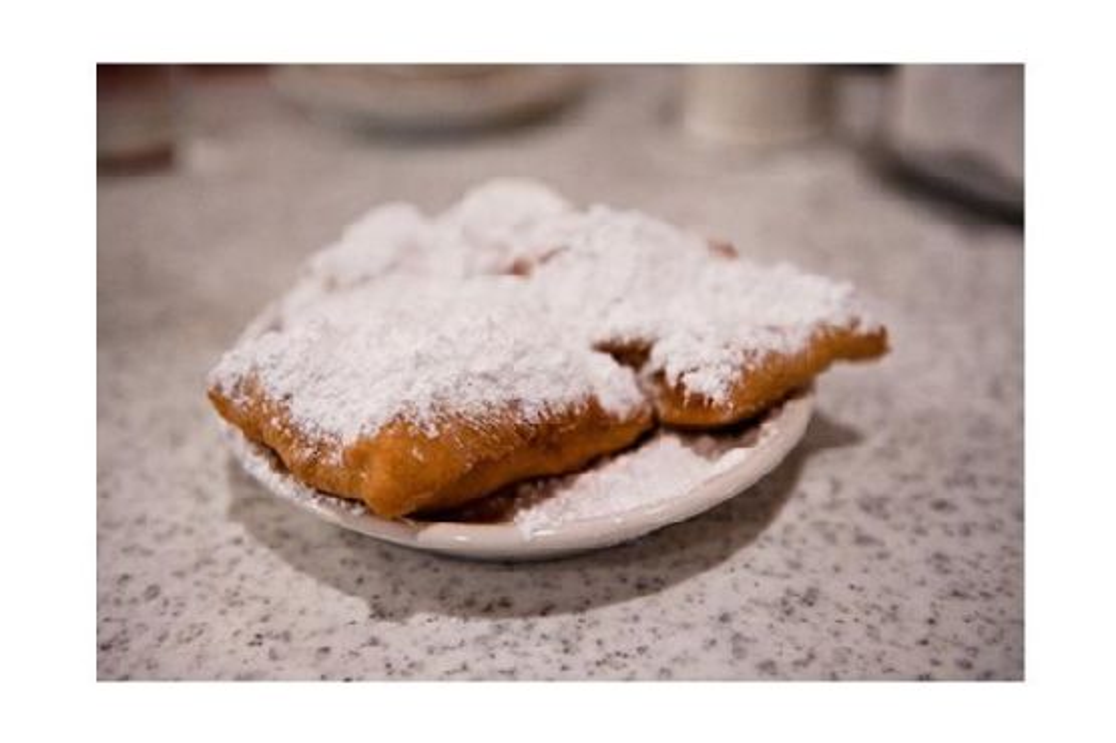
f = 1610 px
How far from the camera would you say the white ceramic plate at column 561, row 533 is, in cm? Just the number.
=> 39.9
